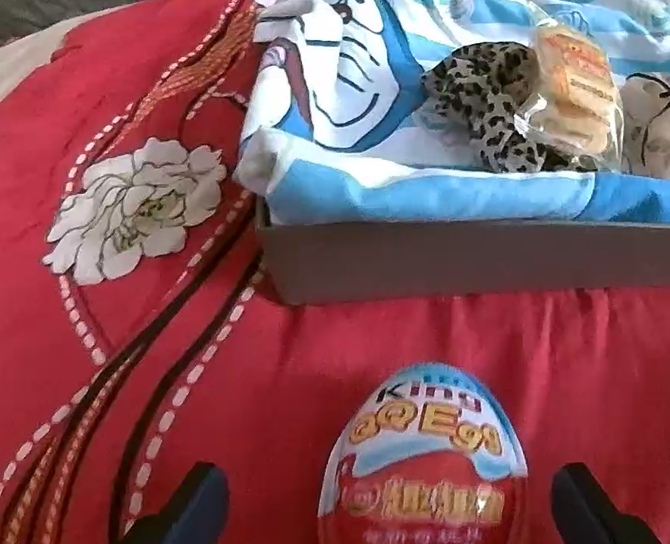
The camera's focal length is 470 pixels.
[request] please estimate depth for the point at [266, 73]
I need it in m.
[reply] 0.179 meters
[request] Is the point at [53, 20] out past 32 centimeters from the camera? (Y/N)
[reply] Y
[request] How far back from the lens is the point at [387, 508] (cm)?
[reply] 8.8 centimeters
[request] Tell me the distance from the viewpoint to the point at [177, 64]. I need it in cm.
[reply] 27.4 centimeters
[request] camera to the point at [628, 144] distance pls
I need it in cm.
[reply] 18.5 centimeters
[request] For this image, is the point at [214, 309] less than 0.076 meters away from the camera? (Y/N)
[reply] N
